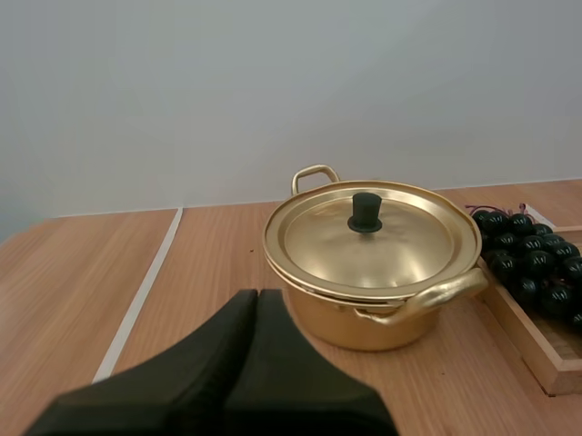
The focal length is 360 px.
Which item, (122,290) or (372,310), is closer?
(372,310)

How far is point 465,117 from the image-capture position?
1.473 ft

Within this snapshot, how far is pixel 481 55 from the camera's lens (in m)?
0.411

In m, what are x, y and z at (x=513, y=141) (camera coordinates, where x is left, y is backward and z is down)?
(-0.288, -0.468, -0.102)

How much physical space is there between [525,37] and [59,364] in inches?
22.44

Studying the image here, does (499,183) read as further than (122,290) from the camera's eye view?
Yes

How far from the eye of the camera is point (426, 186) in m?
0.497

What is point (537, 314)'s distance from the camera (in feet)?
0.907

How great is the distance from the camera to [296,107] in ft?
1.422

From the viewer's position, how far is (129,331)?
304 millimetres

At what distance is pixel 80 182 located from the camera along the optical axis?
47.1 centimetres

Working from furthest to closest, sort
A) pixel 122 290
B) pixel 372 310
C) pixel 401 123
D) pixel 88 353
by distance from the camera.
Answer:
pixel 401 123 → pixel 122 290 → pixel 88 353 → pixel 372 310

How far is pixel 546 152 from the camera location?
477mm

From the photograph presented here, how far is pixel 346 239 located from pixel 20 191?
462mm

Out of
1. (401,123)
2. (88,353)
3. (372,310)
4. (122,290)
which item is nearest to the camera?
(372,310)

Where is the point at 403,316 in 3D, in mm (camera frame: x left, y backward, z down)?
(-64, -213, 60)

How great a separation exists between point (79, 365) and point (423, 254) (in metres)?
0.278

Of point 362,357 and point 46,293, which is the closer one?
point 362,357

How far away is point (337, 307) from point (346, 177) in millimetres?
278

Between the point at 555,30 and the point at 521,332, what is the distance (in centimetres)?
35.7

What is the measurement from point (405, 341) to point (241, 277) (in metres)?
0.170

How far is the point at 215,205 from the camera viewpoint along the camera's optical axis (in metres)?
0.498

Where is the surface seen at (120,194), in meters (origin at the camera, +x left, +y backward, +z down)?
(0.243, -0.484, -0.031)
